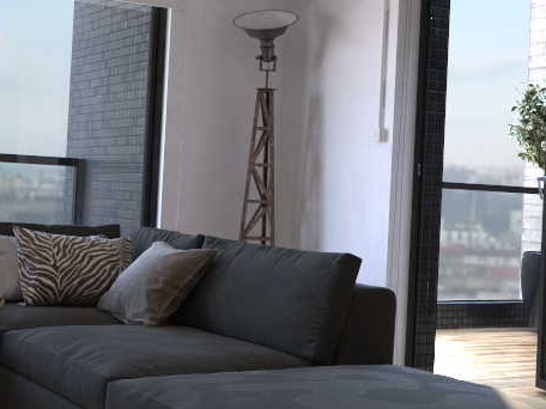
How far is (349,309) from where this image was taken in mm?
3326

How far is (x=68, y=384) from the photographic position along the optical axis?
312 centimetres

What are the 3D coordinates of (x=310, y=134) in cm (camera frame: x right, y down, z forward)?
(20, -36, 549)

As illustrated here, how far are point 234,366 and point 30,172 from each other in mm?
2314

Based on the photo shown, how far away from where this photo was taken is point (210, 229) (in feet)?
18.2

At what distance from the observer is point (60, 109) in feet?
17.0

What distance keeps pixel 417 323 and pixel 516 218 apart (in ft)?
11.2

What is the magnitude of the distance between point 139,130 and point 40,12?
2.52 feet

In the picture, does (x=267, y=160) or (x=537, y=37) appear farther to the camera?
(x=537, y=37)

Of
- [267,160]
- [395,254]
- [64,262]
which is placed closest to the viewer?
[64,262]

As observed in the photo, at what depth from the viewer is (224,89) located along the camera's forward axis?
18.2 feet

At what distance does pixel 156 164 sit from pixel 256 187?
53 centimetres

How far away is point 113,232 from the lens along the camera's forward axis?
475 centimetres

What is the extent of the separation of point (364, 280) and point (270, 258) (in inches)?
58.2

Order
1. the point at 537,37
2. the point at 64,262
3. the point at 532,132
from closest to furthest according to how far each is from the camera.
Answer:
the point at 64,262, the point at 532,132, the point at 537,37

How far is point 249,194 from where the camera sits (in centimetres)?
565

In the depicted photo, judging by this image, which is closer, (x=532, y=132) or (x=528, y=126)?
(x=532, y=132)

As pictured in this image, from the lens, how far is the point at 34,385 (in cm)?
341

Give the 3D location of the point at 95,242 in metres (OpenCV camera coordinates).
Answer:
(-0.73, 0.15, 4.37)

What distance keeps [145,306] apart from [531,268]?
444 centimetres

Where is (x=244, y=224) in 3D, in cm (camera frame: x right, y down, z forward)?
(-14, 10, 538)

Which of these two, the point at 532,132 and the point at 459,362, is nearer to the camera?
the point at 459,362

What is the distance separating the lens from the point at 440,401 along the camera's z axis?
8.44 feet
